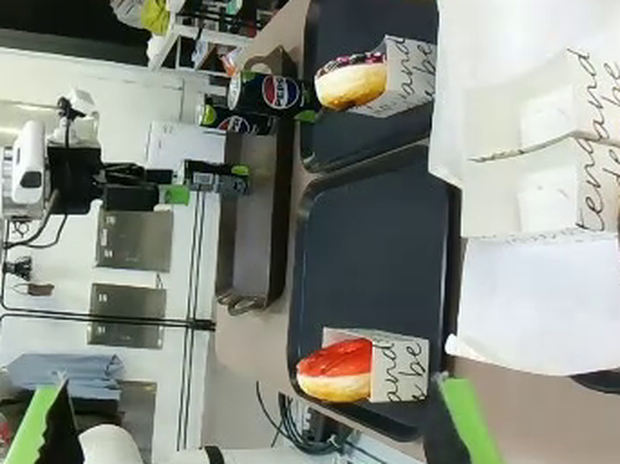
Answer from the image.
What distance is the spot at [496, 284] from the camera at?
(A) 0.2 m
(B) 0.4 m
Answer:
(B)
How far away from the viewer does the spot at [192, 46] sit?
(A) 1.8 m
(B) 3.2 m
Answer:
(B)
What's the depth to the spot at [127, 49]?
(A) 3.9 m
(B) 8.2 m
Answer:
(A)
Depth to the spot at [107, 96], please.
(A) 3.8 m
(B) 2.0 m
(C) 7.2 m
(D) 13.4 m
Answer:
(A)
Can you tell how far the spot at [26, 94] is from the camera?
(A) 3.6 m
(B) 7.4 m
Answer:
(A)
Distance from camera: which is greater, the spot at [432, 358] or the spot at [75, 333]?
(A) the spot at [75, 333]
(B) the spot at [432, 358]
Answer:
(A)
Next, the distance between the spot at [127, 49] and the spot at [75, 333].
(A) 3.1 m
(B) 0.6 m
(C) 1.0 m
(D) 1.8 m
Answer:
(D)
